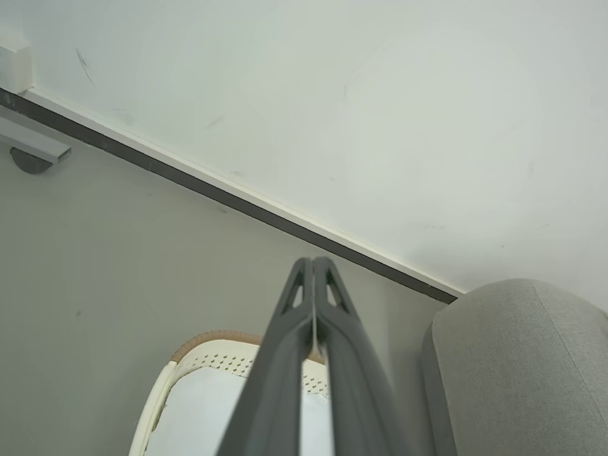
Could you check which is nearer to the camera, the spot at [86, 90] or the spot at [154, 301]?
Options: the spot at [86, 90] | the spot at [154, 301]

the spot at [154, 301]

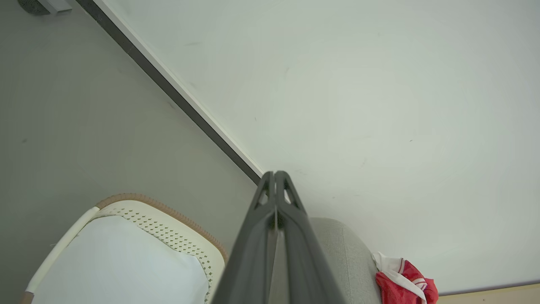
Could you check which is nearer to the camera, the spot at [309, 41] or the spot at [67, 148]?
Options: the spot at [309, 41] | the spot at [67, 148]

the spot at [67, 148]

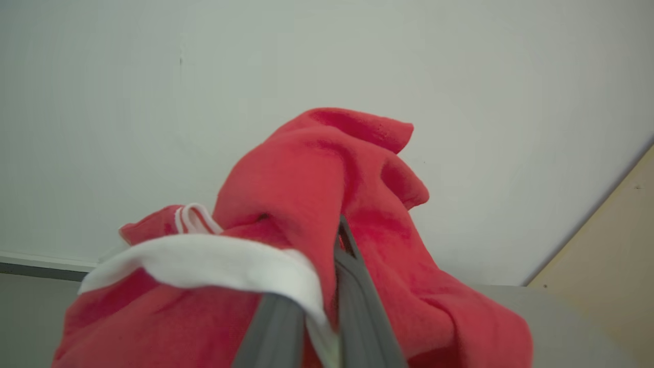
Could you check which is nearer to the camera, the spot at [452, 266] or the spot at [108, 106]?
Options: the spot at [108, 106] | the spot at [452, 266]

the spot at [108, 106]

